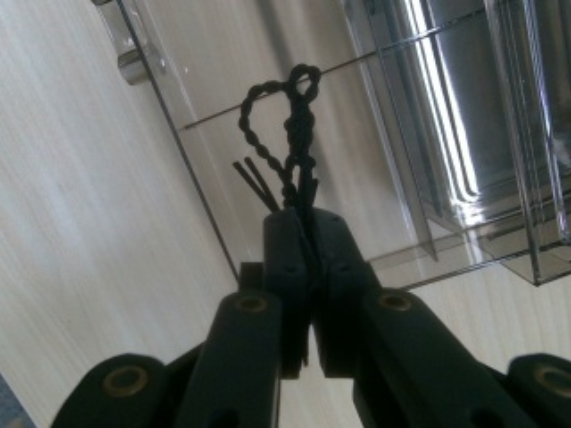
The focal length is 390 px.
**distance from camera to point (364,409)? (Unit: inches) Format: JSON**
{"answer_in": 2.8}

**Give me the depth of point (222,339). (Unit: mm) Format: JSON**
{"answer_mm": 62}

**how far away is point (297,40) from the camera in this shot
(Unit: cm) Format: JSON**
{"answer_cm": 19.6}

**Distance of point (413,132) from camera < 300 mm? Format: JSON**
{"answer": true}

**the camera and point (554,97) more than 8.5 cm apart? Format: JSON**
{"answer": true}

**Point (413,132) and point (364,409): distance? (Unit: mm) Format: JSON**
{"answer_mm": 171}

